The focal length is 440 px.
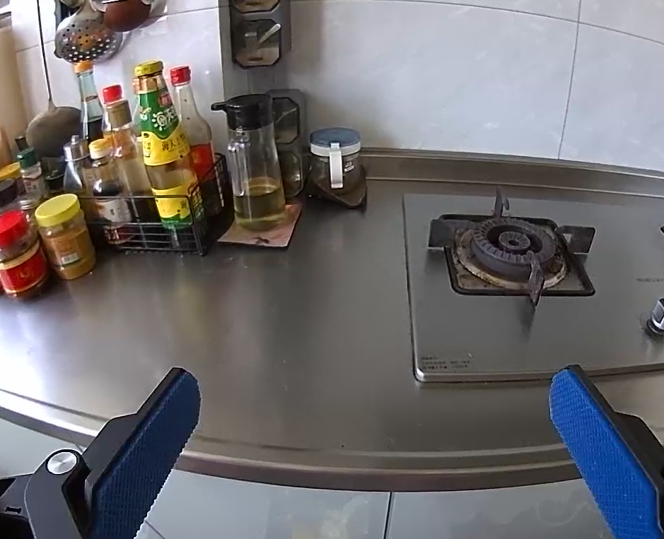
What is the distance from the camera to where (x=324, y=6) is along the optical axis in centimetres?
64.8

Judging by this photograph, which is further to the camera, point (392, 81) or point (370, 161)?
point (370, 161)

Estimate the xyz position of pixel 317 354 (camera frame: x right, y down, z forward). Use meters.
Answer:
(-0.015, 0.089, 0.451)

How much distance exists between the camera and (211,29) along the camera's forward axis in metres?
0.57

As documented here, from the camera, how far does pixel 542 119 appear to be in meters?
0.72

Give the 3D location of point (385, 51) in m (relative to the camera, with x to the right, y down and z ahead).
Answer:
(0.087, -0.379, 0.685)

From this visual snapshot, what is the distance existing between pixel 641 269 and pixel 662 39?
490 millimetres

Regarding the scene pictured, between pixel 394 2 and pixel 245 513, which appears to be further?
pixel 394 2

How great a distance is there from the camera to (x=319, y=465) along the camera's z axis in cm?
34.2

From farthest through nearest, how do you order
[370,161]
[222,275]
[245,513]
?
1. [370,161]
2. [222,275]
3. [245,513]

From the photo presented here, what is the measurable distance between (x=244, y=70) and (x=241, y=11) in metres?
0.12

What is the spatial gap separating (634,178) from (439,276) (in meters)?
0.57

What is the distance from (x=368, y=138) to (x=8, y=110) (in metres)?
0.72

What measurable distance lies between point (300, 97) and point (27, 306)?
0.55 metres

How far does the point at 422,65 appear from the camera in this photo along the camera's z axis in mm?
692

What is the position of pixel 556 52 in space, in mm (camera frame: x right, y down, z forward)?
(400, -393, 639)

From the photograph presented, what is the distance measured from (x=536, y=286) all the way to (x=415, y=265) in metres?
0.16

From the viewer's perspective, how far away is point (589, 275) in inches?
20.55

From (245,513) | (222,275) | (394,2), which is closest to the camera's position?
(245,513)

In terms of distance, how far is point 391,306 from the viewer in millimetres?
509

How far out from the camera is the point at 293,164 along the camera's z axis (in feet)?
2.36

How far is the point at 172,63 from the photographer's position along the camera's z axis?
60.6 cm
